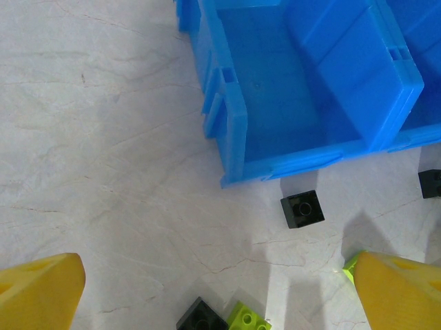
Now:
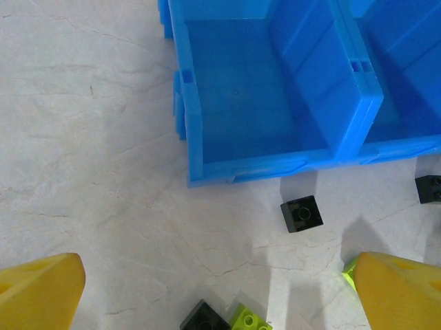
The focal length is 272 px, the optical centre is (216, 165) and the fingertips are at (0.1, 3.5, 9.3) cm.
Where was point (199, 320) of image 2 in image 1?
[196, 319]
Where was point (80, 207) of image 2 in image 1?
[72, 202]
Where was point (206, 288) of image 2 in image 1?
[203, 285]
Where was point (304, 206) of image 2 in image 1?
[305, 201]
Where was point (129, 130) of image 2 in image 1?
[124, 121]
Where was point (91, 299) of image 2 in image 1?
[85, 297]
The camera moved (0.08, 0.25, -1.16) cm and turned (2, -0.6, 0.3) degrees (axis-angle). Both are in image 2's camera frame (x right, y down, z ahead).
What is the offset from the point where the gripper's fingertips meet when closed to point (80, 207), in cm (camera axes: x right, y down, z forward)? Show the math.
In image 1: (72, 202)
Lens distortion: small
Without the rotation = (72, 202) rotated by (-2, 0.6, -0.3) degrees = (75, 212)
Shift in x = 75 − 80 = -5 px, too small to triangulate
Estimated depth ≈ 26.5 cm
Right of the camera ≈ -13.4 cm
Down from the camera ≈ 4.1 cm
From the fingertips = (right, down, depth) − fingertips = (-13.4, 4.1, 26.5) − (0.1, 3.5, 9.3) = (-13.5, 0.6, 17.2) cm
Would closing now pinch that exact spot? no
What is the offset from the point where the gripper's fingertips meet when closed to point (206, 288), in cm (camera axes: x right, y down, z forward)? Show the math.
In image 1: (203, 285)
Lens distortion: small
Without the rotation = (203, 285) rotated by (-2, 0.6, -0.3) degrees = (206, 297)
Shift in y = 297 − 288 = 9 px, too small to triangulate
Estimated depth ≈ 26.2 cm
Right of the camera = (x − centre x) × depth ÷ focal length = (206 − 216) × 26.2 ÷ 272 = -1.0 cm
Down from the camera = (y − centre y) × depth ÷ focal length = (288 − 165) × 26.2 ÷ 272 = 11.8 cm
From the fingertips = (right, down, depth) − fingertips = (-1.0, 11.8, 26.2) − (0.1, 3.5, 9.3) = (-1.1, 8.3, 16.9) cm
Would closing now pinch that exact spot? no
